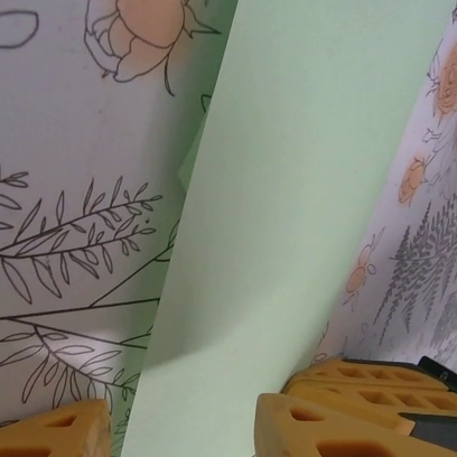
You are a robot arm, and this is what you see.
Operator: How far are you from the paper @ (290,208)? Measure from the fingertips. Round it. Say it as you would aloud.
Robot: six centimetres
